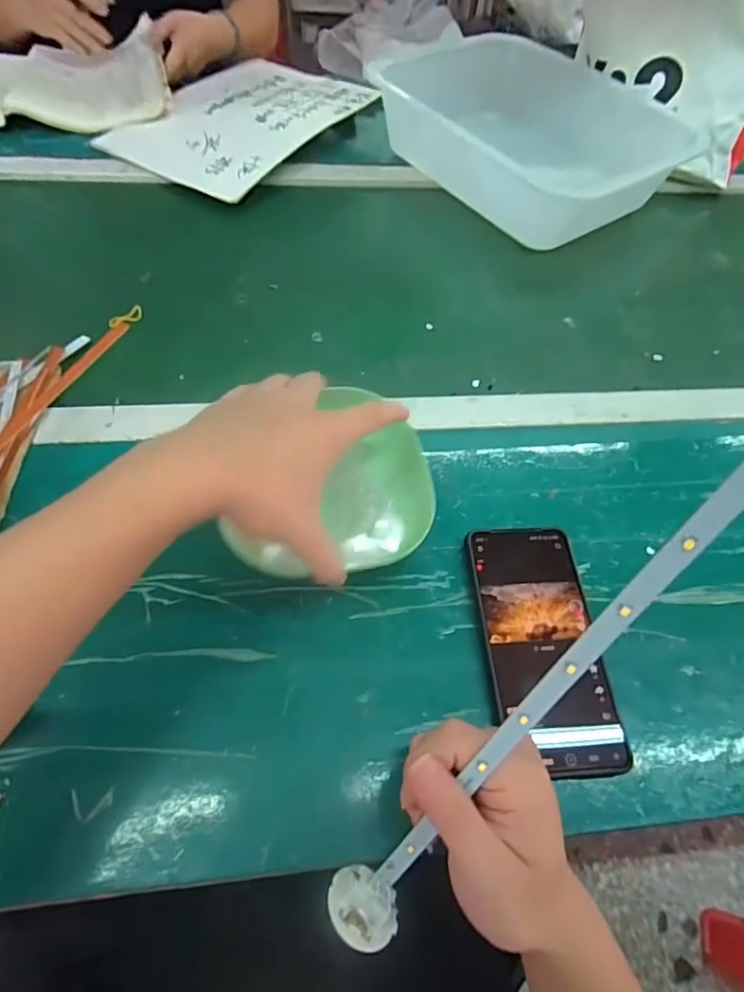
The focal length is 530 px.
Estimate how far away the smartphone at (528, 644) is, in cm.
35.3
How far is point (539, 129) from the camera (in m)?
0.66
